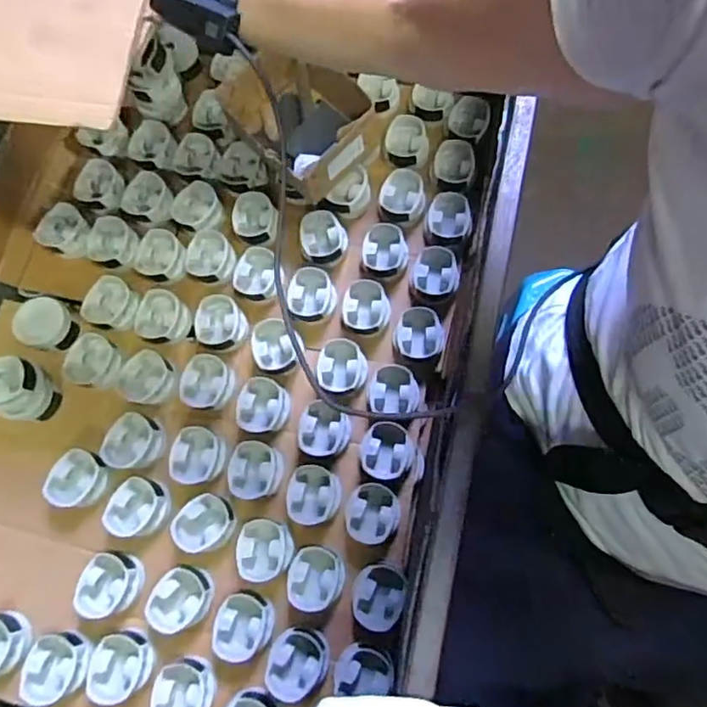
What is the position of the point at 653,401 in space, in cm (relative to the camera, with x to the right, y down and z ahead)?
(15.8, 2.5, 29.6)

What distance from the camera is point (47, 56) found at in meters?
0.553

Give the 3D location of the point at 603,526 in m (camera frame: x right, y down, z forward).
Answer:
(0.190, 0.131, 0.434)

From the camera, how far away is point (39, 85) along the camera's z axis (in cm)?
54.5

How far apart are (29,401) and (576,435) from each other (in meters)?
0.746

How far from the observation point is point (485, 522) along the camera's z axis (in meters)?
0.465

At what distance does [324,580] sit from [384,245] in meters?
0.484

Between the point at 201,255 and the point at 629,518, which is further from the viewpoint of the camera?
the point at 201,255

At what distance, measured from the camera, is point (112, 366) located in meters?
0.874

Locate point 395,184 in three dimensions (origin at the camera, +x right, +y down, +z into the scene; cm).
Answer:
(6.7, -26.4, 88.7)

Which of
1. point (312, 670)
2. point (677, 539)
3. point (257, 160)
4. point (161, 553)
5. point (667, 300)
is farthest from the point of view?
point (257, 160)

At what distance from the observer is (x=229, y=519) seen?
2.615 feet

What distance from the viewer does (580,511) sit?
1.461 ft

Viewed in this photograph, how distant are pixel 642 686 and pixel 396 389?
1.486 ft

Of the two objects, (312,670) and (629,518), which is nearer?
(629,518)

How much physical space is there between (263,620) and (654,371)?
645 mm

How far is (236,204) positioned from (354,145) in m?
0.207

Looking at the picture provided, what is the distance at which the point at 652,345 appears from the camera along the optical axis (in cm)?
28.1

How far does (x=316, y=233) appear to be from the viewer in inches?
35.29

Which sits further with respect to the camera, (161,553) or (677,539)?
(161,553)

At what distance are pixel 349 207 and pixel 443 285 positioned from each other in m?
0.193

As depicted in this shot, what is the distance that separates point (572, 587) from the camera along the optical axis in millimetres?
463

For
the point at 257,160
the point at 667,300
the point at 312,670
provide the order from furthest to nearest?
1. the point at 257,160
2. the point at 312,670
3. the point at 667,300
